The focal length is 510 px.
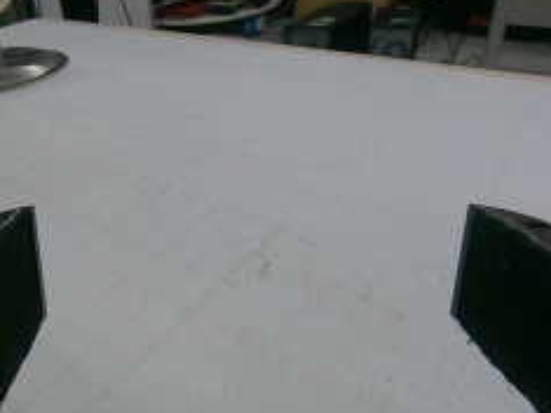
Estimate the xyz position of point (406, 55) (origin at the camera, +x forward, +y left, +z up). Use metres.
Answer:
(1.802, -0.430, 0.507)

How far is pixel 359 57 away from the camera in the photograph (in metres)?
0.473

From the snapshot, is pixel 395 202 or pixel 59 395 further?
pixel 395 202

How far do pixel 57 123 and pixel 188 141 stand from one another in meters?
0.119

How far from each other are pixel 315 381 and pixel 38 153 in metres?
0.251

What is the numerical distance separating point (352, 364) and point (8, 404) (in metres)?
0.120

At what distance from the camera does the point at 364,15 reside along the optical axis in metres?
1.979

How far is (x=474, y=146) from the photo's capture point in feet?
1.048

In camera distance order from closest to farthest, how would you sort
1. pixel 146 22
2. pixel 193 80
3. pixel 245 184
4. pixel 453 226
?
pixel 453 226 < pixel 245 184 < pixel 193 80 < pixel 146 22

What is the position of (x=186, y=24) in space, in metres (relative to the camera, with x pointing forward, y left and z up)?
(2.916, 0.519, 1.053)

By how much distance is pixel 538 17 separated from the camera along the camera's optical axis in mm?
1874

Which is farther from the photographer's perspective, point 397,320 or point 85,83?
point 85,83

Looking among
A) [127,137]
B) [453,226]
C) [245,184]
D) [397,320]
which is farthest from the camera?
[127,137]

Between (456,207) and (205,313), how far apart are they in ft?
0.448

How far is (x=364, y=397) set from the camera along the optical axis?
0.560 feet

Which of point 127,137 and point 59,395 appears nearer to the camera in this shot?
point 59,395

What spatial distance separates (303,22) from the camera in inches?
70.38

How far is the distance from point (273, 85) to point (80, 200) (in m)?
0.204

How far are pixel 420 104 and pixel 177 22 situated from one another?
2813 mm

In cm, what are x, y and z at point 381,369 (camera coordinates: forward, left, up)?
(18.0, -3.5, -5.6)

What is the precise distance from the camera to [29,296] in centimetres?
8.6

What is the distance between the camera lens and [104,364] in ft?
0.589

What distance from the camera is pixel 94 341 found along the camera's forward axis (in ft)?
0.619
